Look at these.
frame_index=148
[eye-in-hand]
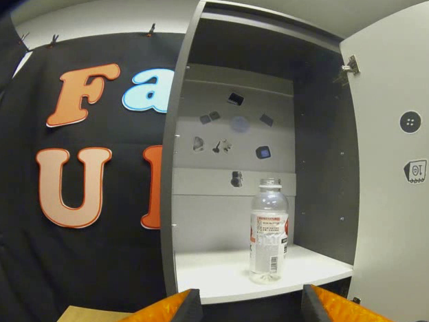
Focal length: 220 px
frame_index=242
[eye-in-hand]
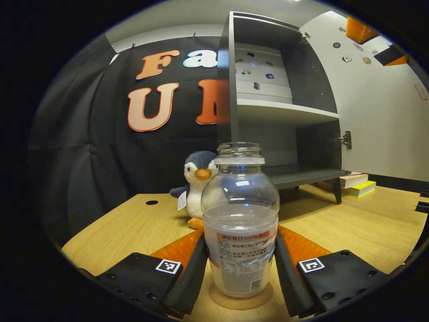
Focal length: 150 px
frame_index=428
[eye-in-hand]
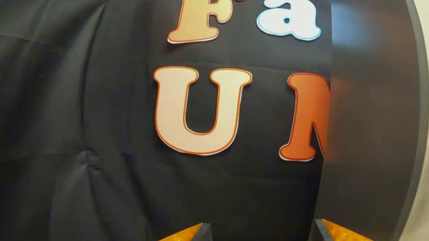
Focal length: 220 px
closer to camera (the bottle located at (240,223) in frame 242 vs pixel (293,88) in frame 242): The bottle located at (240,223) in frame 242.
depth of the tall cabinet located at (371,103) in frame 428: 29 centimeters.
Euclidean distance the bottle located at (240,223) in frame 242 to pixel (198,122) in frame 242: 69 centimeters.
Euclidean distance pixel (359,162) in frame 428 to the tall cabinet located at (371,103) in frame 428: 12 centimeters.
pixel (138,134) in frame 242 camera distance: 70 centimeters.
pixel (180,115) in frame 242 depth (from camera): 70 centimeters.
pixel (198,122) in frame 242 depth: 71 centimeters.
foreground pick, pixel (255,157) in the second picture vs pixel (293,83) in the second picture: Pixel (255,157) in the second picture.
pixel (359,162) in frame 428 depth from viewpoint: 31 centimeters.
